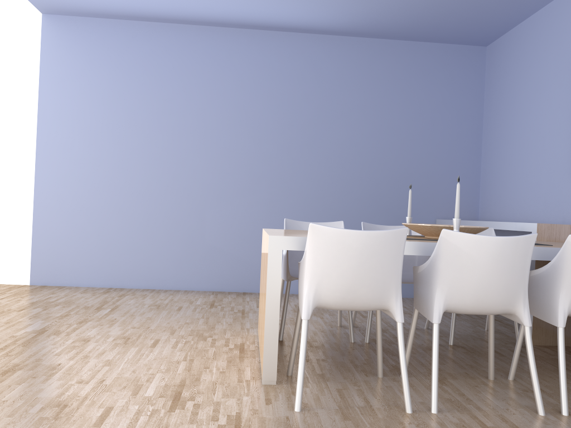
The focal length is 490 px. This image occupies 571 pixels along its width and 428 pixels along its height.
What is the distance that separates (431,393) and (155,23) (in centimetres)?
438

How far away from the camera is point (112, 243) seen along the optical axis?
4.97 meters

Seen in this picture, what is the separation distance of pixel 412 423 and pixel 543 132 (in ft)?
10.2

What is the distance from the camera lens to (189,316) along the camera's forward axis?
380cm

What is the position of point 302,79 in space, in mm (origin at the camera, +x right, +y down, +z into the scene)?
(176, -1385, 5106)

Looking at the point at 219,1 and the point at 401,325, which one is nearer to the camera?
the point at 401,325

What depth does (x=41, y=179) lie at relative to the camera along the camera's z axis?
4.91 metres

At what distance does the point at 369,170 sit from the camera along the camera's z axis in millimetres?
5163

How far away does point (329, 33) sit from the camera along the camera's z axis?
509 cm

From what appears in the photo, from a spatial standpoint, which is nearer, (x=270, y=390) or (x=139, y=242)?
(x=270, y=390)

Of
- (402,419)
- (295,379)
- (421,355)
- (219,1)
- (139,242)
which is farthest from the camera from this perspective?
(139,242)

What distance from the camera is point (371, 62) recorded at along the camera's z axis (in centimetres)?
516

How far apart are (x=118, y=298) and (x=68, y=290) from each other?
657mm

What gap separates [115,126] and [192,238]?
136cm

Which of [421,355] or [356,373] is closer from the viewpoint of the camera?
[356,373]

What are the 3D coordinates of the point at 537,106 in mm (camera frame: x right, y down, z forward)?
(2172, -926, 4265)

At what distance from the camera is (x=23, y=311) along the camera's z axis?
3.73 m

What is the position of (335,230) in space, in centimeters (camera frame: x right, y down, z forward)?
(21, 7, 211)

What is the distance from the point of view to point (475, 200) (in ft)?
17.2

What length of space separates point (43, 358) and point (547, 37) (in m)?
4.43

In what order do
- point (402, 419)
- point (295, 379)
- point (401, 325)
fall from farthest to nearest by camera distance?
1. point (295, 379)
2. point (401, 325)
3. point (402, 419)

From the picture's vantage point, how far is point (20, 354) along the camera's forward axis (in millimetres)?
2669

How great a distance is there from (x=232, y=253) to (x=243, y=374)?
8.54 ft
